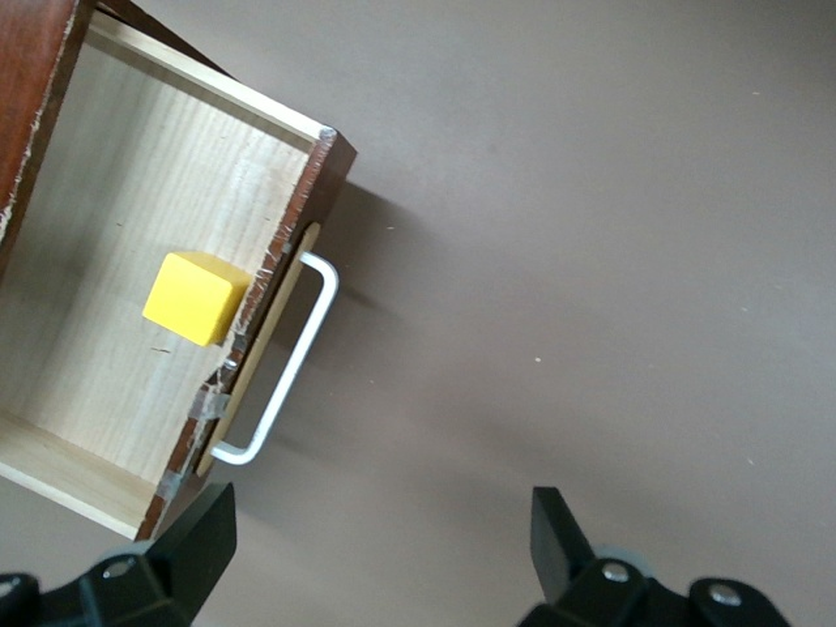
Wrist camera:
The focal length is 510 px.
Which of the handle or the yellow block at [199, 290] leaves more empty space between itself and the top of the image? the handle
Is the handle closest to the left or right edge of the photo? left
